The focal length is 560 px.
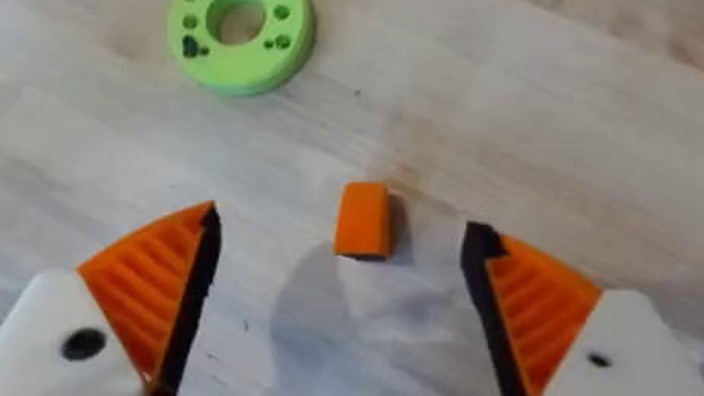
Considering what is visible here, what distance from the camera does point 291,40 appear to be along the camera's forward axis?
12.88 inches

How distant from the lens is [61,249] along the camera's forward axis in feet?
1.129

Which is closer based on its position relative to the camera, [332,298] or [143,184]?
[332,298]

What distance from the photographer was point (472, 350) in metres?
0.305

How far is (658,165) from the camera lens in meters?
0.309

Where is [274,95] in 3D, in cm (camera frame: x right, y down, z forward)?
(-4.8, -6.3, 34.3)

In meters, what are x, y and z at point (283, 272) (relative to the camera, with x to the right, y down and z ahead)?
(-0.040, 0.044, 0.325)

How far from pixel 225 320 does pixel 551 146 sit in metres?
0.211

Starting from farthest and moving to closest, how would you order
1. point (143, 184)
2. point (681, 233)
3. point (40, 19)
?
point (40, 19), point (143, 184), point (681, 233)

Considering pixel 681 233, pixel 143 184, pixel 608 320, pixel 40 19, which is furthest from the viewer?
pixel 40 19

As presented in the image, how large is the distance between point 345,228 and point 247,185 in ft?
0.384

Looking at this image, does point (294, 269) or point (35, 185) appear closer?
point (294, 269)

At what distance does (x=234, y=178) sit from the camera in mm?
337

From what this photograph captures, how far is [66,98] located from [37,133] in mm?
30

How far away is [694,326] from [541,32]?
180mm

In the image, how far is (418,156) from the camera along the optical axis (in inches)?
12.83

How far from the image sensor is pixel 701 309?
0.295 metres

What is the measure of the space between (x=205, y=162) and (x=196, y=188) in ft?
0.056

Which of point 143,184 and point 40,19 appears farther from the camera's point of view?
point 40,19

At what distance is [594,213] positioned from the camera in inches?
12.17

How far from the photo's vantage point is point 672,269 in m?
0.299

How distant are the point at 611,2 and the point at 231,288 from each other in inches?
10.88

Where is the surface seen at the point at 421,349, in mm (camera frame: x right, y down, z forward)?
(38, 83, 309)
